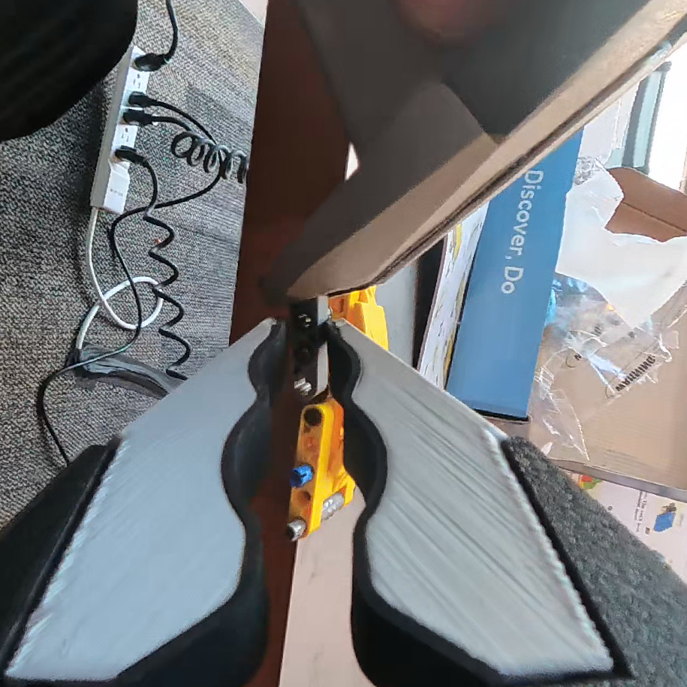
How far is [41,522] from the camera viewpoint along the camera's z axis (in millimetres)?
77

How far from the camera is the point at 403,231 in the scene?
0.12 m

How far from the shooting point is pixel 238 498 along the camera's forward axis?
0.09 m

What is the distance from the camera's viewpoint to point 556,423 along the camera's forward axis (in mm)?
438

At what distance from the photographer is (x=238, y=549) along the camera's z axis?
7.5 cm

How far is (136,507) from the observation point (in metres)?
0.08

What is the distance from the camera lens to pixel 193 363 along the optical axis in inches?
52.26
